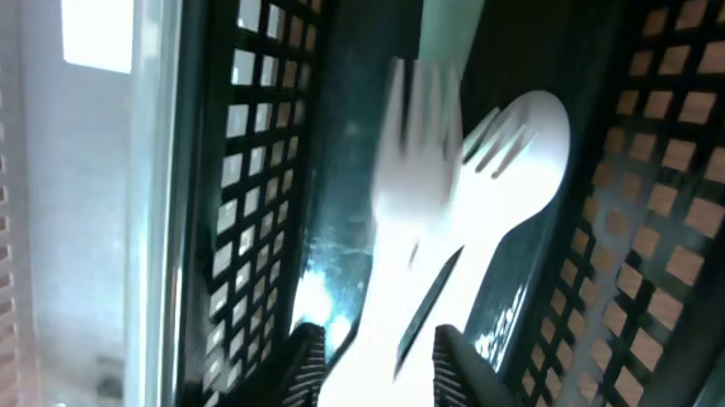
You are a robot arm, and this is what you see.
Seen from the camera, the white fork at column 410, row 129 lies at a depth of 14.7 cm.
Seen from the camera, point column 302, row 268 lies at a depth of 17.3 cm.
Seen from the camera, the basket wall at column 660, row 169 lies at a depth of 11.2 cm.
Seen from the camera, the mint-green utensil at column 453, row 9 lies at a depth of 14.1 cm.
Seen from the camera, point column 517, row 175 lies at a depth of 14.7 cm.
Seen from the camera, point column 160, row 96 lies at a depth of 7.4 cm.
